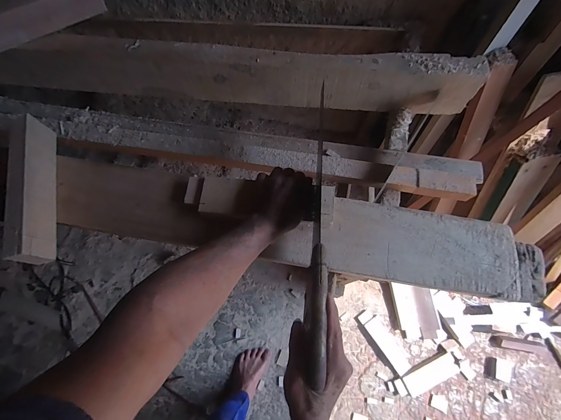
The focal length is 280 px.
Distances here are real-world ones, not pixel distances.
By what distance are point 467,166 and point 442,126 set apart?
308 millimetres

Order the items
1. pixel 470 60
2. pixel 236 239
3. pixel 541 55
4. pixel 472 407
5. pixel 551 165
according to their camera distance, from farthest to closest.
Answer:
pixel 472 407
pixel 551 165
pixel 541 55
pixel 470 60
pixel 236 239

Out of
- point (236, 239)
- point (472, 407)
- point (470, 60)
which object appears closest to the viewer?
point (236, 239)

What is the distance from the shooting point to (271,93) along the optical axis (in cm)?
70.8

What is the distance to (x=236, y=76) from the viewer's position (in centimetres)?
66.9

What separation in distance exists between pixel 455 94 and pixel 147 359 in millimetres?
782

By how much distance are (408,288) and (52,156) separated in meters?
1.167

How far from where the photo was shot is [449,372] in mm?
1018

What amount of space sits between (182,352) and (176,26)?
1.005 metres

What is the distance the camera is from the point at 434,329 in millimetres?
1041

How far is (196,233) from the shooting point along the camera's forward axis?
0.502 m

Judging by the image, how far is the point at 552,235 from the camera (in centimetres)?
98.6

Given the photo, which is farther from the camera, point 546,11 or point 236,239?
point 546,11

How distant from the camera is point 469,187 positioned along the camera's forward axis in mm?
607

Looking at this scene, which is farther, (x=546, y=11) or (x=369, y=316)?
(x=369, y=316)

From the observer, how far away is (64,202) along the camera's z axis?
0.539 meters

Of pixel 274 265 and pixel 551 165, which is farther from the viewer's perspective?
pixel 274 265

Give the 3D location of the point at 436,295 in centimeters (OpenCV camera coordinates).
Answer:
(61.5, 33.6, 108.8)

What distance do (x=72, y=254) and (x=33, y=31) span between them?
838mm

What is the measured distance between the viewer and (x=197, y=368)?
3.433 feet

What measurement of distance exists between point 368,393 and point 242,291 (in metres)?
0.599

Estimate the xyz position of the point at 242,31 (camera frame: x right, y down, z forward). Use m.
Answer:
(-0.121, -0.573, 0.889)

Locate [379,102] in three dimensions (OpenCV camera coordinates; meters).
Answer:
(0.250, -0.270, 0.695)
